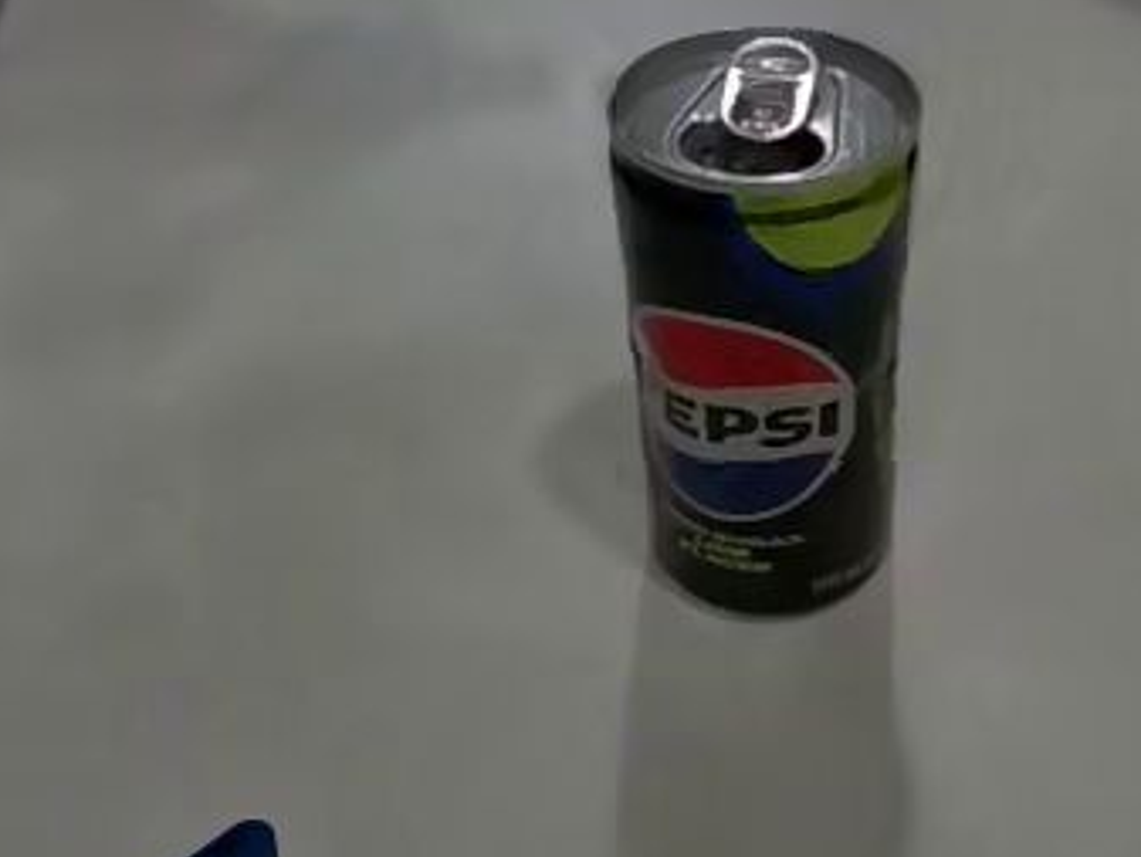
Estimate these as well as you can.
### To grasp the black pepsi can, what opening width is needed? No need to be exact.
5 centimetres

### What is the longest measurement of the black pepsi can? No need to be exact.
11 centimetres

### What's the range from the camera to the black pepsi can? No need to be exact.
20 centimetres

